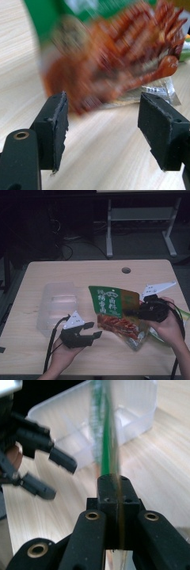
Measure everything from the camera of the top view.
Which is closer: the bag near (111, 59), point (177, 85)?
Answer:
the bag near (111, 59)
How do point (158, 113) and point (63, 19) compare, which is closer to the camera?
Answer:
point (158, 113)
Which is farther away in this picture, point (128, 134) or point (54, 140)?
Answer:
point (128, 134)
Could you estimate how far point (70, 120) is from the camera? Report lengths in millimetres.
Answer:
205 millimetres
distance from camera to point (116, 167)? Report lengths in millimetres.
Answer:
179 millimetres
